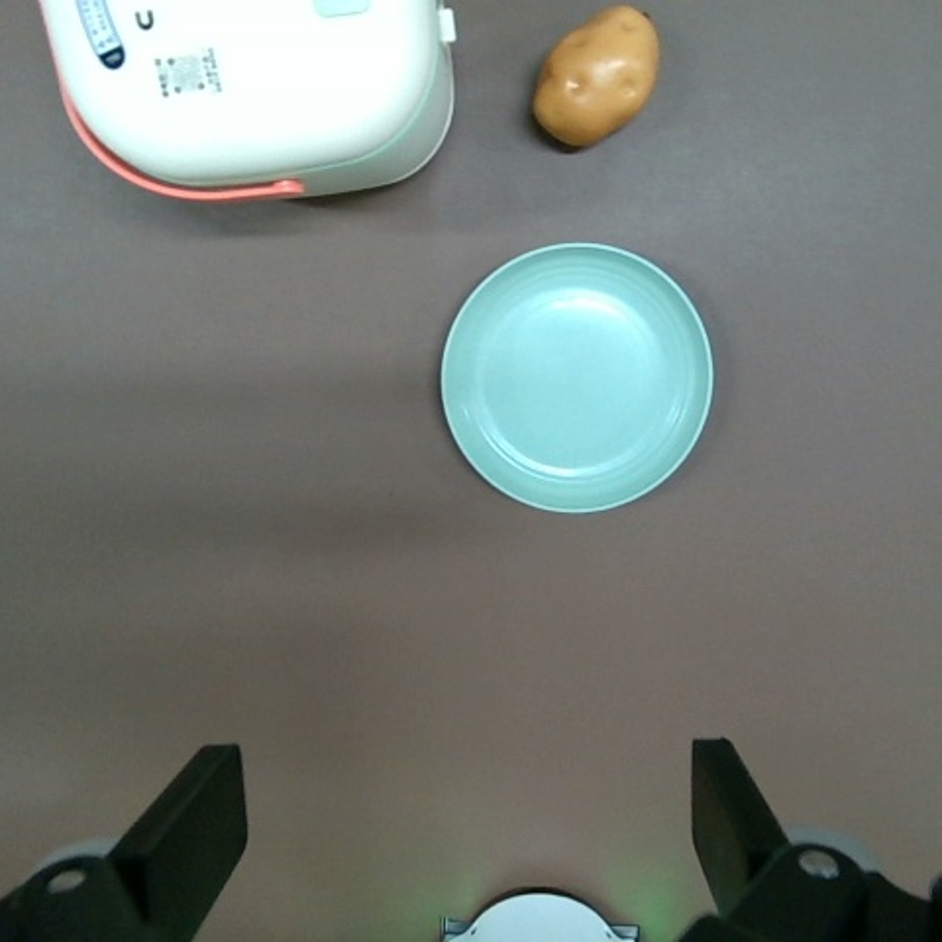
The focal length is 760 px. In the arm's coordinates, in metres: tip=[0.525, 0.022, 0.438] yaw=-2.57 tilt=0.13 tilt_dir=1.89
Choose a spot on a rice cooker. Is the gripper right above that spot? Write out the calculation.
Rice cooker: at (250, 89)
Where the gripper would land: (530, 395)
Error right in the image ≈ -0.130 m
Error up in the image ≈ 0.181 m
Image right, in the arm's axes = (cos(yaw), sin(yaw)) = (cos(-2.57), sin(-2.57)) = (-0.841, -0.541)
Image up, in the arm's axes = (-sin(yaw), cos(yaw)) = (0.541, -0.841)
Move = error right × image right + error up × image up = -0.130 × (-0.841, -0.541) + 0.181 × (0.541, -0.841) = (0.207, -0.082) m
Target = tip + move = (0.525, 0.022) + (0.207, -0.082) = (0.732, -0.060) m
Distance to move = √(0.207² + (-0.082)²) = 0.223 m
Lined up (within 0.02 m)? 0.223 ≥ 0.02, so no
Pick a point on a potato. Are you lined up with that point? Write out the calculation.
Potato: at (597, 79)
Where the gripper would land: (530, 395)
Error right in the image ≈ 0.047 m
Error up in the image ≈ 0.210 m
Image right, in the arm's axes = (cos(yaw), sin(yaw)) = (cos(-2.57), sin(-2.57)) = (-0.841, -0.541)
Image up, in the arm's axes = (-sin(yaw), cos(yaw)) = (0.541, -0.841)
Move = error right × image right + error up × image up = 0.047 × (-0.841, -0.541) + 0.210 × (0.541, -0.841) = (0.074, -0.202) m
Target = tip + move = (0.525, 0.022) + (0.074, -0.202) = (0.599, -0.180) m
Distance to move = √(0.074² + (-0.202)²) = 0.215 m
Lined up (within 0.02 m)? 0.215 ≥ 0.02, so no
